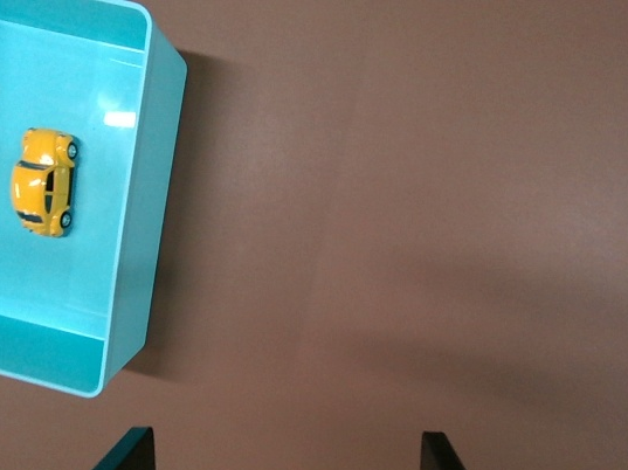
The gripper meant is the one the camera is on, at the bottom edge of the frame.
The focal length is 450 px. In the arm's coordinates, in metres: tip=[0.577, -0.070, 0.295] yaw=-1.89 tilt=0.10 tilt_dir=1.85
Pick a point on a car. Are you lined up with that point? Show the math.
Car: at (45, 182)
Going straight down, the gripper lands at: (330, 304)
Error right in the picture ~ -0.269 m
Error up in the picture ~ 0.126 m
Picture right, in the arm's axes = (cos(yaw), sin(yaw)) = (cos(-1.89), sin(-1.89)) = (-0.314, -0.949)
Picture up, in the arm's axes = (-sin(yaw), cos(yaw)) = (0.949, -0.314)
Move = error right * picture right + error up * picture up = -0.269 * (-0.314, -0.949) + 0.126 * (0.949, -0.314) = (0.204, 0.216) m
Goal = tip + move = (0.577, -0.070) + (0.204, 0.216) = (0.781, 0.146) m
Distance to move = sqrt(0.204**2 + 0.216**2) = 0.297 m
Lined up (within 0.02 m)? 0.297 >= 0.02, so no
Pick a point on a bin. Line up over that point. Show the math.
Bin: at (140, 234)
Going straight down, the gripper lands at: (330, 304)
Error right in the picture ~ -0.167 m
Error up in the picture ~ 0.075 m
Picture right, in the arm's axes = (cos(yaw), sin(yaw)) = (cos(-1.89), sin(-1.89)) = (-0.314, -0.949)
Picture up, in the arm's axes = (-sin(yaw), cos(yaw)) = (0.949, -0.314)
Move = error right * picture right + error up * picture up = -0.167 * (-0.314, -0.949) + 0.075 * (0.949, -0.314) = (0.124, 0.135) m
Goal = tip + move = (0.577, -0.070) + (0.124, 0.135) = (0.701, 0.065) m
Distance to move = sqrt(0.124**2 + 0.135**2) = 0.183 m
Lined up before moving (within 0.02 m)? 0.183 >= 0.02, so no
